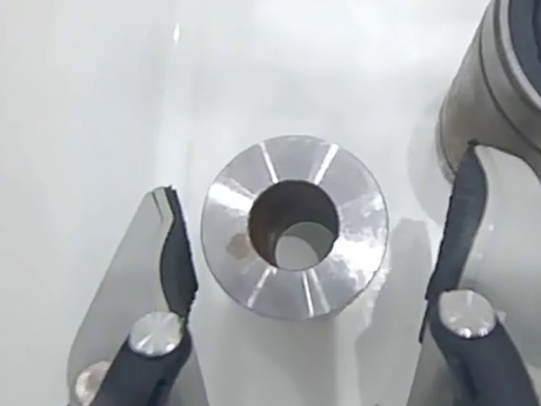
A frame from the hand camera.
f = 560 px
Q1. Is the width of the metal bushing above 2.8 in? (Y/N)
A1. N

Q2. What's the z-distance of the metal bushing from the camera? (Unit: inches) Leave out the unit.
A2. 4.4

